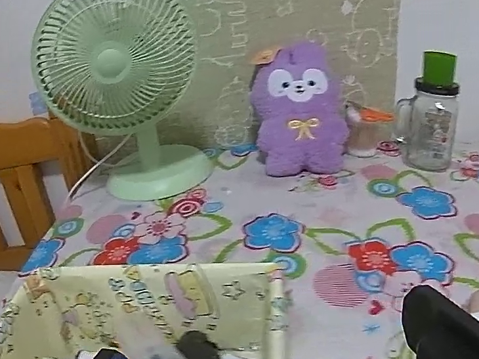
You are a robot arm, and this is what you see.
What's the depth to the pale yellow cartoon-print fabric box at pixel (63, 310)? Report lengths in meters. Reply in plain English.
The camera is separated from the pale yellow cartoon-print fabric box at pixel (63, 310) by 0.282 m.

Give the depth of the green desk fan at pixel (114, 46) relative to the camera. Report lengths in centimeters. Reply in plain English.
From the lens, the green desk fan at pixel (114, 46) is about 39.2 cm away.

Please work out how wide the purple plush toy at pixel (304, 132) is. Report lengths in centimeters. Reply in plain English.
To fit around the purple plush toy at pixel (304, 132), the fingers should spread 12.7 cm.

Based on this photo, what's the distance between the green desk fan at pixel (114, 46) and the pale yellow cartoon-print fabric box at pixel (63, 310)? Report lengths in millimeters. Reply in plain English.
The actual distance between the green desk fan at pixel (114, 46) and the pale yellow cartoon-print fabric box at pixel (63, 310) is close to 299 mm.

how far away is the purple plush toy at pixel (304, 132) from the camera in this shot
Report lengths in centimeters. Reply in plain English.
The purple plush toy at pixel (304, 132) has a depth from the camera of 57.4 cm.

